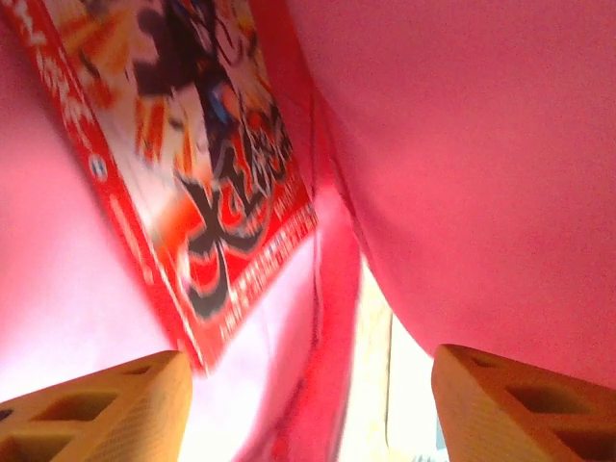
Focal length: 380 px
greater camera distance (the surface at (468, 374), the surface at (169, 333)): surface at (169, 333)
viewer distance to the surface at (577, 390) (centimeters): 6.8
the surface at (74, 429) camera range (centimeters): 6.0
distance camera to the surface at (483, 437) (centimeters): 6.9
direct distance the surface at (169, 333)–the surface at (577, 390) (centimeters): 14.4
